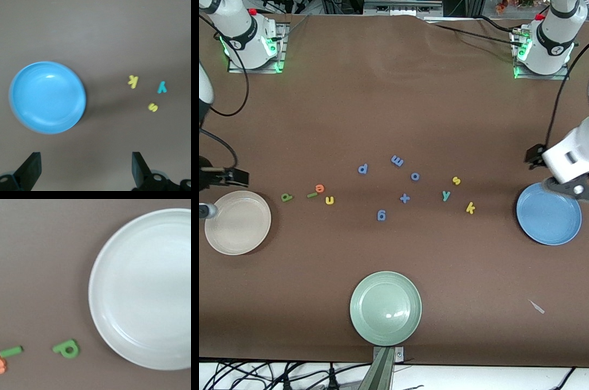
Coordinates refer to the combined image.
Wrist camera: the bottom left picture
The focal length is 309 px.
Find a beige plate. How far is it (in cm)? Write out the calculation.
Position in the image: (173, 289)
Edges: (172, 209), (172, 370)
Size in pixels = 370 - 209 = 161 px
Actual size ≈ 19.9 cm
Depth = focal length · actual size / size in pixels = 309 · 19.9 / 161 = 38.2 cm
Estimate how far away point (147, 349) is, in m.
0.412
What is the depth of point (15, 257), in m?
0.396
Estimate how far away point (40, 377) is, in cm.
44.8
